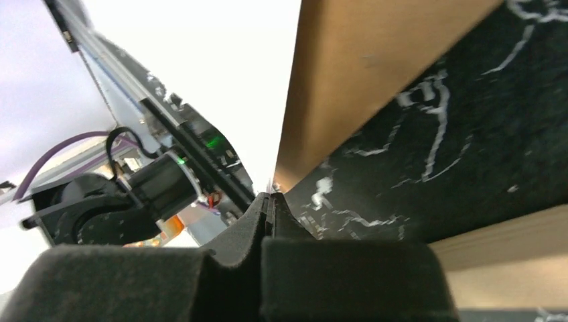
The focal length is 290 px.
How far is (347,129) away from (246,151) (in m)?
0.10

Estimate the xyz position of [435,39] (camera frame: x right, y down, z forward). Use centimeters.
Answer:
(4.1, -3.3, 7.7)

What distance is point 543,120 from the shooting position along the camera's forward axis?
0.230 feet

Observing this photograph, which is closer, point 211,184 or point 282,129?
point 282,129

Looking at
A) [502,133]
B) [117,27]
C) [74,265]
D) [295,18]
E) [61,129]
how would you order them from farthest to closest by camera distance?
1. [61,129]
2. [117,27]
3. [295,18]
4. [502,133]
5. [74,265]

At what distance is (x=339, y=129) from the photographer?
0.409 feet

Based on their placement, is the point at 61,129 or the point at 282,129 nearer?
the point at 282,129

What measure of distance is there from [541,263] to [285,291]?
101 mm

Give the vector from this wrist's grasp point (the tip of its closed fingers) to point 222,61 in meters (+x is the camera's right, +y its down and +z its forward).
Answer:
(-0.027, -0.075, 0.013)

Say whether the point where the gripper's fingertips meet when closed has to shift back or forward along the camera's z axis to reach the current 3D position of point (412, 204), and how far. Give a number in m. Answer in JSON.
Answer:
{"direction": "back", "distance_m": 0.031}

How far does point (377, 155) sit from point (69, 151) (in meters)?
0.65

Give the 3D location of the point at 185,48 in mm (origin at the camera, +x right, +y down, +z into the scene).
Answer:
(-64, -75, 187)

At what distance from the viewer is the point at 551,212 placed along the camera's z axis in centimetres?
8.0

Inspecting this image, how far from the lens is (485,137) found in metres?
0.08

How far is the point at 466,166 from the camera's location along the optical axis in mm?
92

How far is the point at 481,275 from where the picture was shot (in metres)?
0.11

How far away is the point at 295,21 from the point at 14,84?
1.760 ft

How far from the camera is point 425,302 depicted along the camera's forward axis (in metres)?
0.03

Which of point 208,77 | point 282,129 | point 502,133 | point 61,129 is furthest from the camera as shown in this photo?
point 61,129

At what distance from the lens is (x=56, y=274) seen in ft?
0.10

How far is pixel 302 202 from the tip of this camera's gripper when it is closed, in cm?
4.5

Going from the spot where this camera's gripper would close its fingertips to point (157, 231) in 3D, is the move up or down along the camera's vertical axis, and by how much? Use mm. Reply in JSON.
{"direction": "down", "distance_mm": 49}

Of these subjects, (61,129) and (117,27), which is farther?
(61,129)

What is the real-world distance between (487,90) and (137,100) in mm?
380

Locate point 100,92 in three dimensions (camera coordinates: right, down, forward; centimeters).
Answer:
(-35.0, -13.5, 54.6)

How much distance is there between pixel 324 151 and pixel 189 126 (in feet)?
0.58

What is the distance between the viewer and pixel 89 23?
338 millimetres
